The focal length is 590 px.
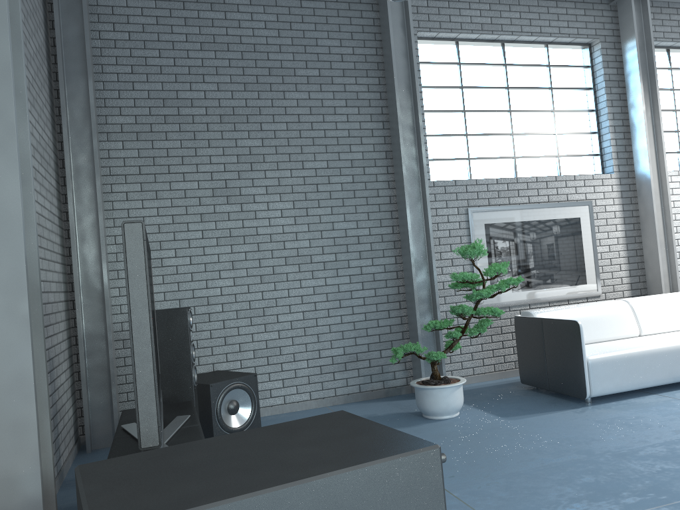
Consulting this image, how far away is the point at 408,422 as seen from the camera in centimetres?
451

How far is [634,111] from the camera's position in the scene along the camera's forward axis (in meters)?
6.30

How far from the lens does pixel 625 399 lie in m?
4.62

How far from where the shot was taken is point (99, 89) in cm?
490

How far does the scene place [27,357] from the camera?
72.8 inches

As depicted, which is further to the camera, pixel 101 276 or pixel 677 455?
pixel 101 276

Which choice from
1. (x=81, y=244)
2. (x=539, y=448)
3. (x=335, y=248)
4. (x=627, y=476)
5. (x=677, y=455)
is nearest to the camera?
(x=627, y=476)

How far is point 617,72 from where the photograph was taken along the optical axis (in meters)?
6.49

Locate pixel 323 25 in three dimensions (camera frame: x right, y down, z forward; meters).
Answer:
(-0.16, -2.15, 5.52)

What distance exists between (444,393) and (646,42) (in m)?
4.58

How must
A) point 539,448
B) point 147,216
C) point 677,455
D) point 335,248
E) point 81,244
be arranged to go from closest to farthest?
point 677,455 → point 539,448 → point 81,244 → point 147,216 → point 335,248

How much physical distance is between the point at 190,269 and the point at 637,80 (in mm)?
4989

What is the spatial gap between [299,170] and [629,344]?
126 inches

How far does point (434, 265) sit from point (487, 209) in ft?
3.20

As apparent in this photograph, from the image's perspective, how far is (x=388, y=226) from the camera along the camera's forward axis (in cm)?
560

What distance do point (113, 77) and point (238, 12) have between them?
1250 mm

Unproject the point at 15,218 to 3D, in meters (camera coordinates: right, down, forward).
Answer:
(-1.02, -0.11, 1.86)

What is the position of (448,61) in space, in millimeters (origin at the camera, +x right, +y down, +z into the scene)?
(1126, -2008, 6108)

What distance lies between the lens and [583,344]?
178 inches

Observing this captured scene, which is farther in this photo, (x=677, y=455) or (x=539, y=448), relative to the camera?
(x=539, y=448)

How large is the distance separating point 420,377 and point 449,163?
2211 millimetres

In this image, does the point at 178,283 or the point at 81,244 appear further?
the point at 178,283

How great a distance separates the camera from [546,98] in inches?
253
